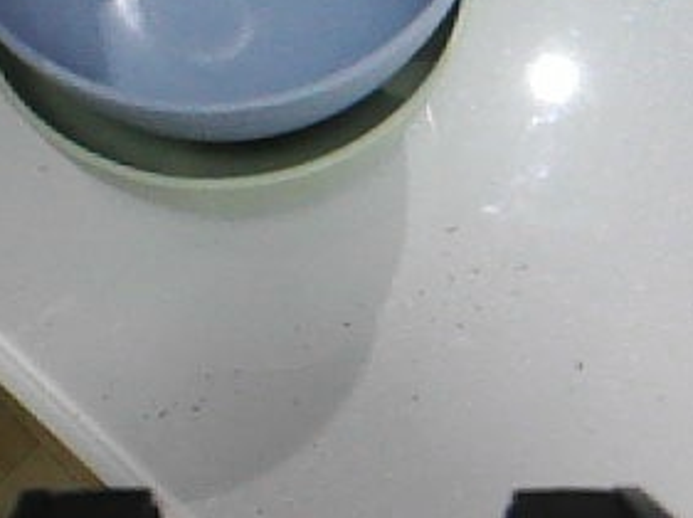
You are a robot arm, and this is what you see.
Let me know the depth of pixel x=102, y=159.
302mm
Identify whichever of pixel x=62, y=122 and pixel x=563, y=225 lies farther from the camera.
Pixel x=563, y=225
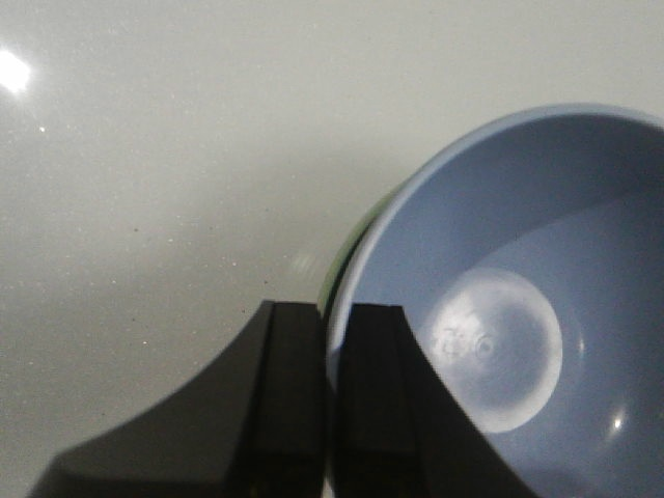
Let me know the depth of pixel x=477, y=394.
170mm
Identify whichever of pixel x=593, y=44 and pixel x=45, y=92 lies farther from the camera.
Pixel x=593, y=44
